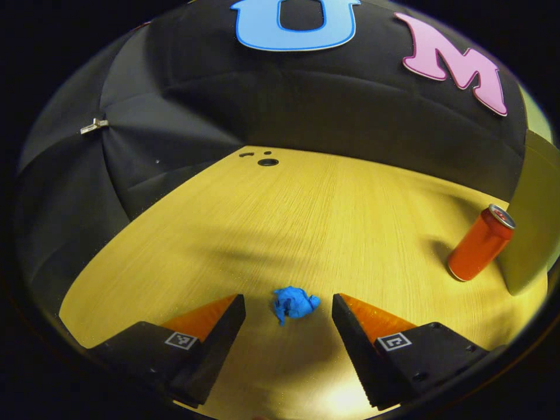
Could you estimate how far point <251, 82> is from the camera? It's 37.1 cm away.
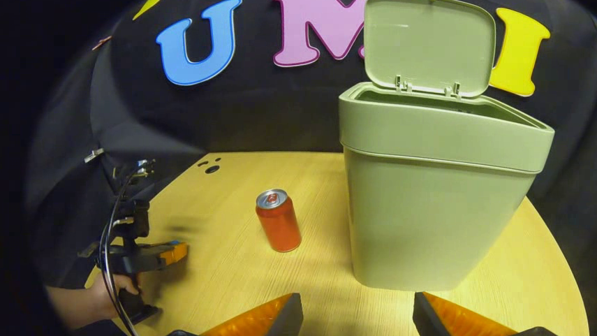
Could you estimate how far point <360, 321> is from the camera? It's 23.5 cm away.
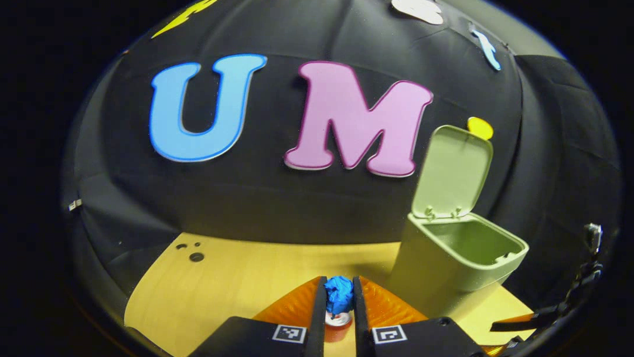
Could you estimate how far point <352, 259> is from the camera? It's 54.3 cm away.
